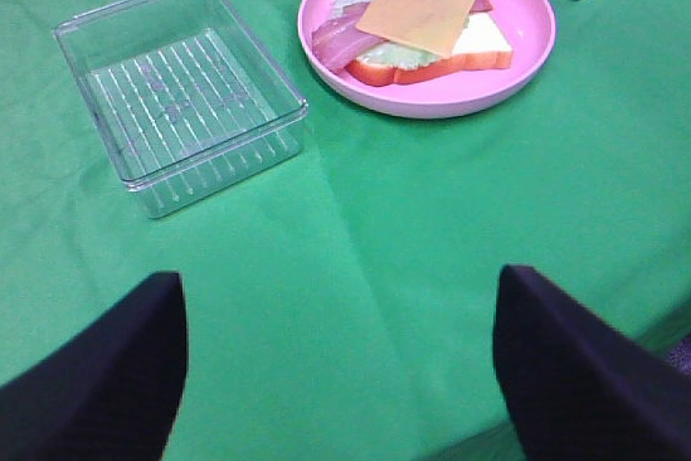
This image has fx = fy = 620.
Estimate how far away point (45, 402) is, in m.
0.074
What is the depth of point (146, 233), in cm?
42.1
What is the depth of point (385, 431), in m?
0.335
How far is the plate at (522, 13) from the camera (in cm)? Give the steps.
Real size ≈ 20.7 cm
Edges: (298, 30), (555, 30)
Size in the image = 555 − 298 = 257 px
Depth = focal length × real size ÷ size in the image = 620 × 20.7 ÷ 257 = 49.9 cm
